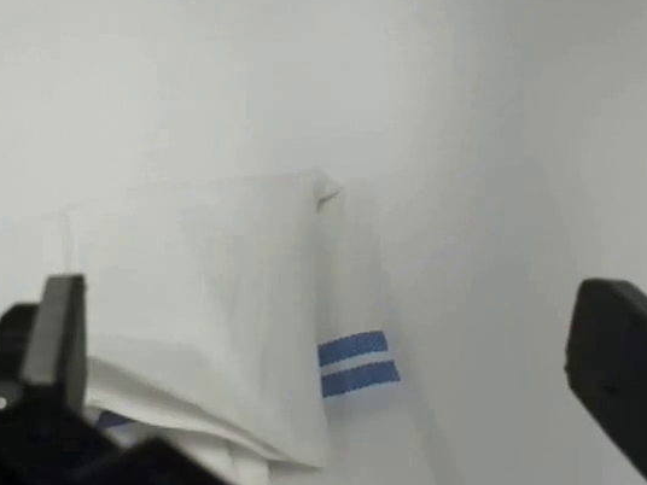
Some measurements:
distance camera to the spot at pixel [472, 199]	46 cm.
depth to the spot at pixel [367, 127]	48 cm.
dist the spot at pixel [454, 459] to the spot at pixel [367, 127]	17 cm.
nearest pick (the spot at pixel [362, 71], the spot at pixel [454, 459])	The spot at pixel [454, 459].
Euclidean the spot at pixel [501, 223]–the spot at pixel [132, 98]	21 cm.
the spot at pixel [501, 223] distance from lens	45 cm.
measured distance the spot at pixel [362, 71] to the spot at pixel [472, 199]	9 cm.
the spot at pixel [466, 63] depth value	48 cm.
